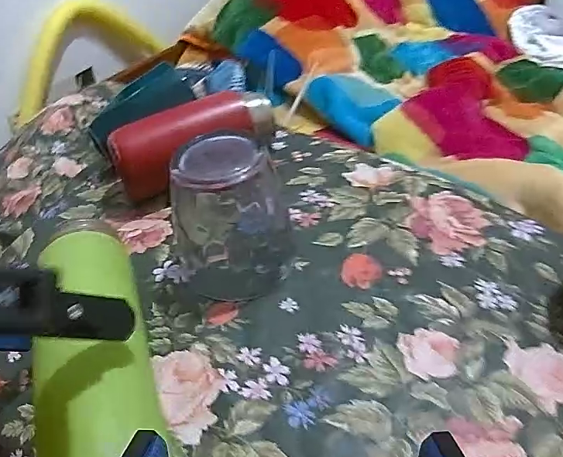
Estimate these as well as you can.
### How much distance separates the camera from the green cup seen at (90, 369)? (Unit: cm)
17.7 cm

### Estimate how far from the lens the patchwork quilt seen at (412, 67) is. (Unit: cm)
75.1 cm

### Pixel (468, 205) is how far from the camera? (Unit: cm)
33.0 cm

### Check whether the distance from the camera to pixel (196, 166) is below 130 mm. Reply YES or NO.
NO

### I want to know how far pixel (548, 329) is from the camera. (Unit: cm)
25.0 cm

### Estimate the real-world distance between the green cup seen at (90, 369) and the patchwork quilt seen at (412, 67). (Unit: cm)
72.4 cm

